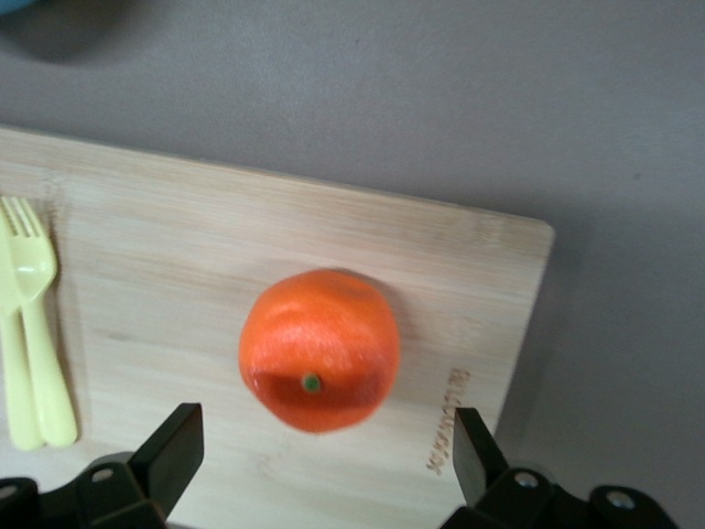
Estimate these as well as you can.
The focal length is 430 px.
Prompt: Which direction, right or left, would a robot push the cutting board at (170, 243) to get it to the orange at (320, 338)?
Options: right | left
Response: right

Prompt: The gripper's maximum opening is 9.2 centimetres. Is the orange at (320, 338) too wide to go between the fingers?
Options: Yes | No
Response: No

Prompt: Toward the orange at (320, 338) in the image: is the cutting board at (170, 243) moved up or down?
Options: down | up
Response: down

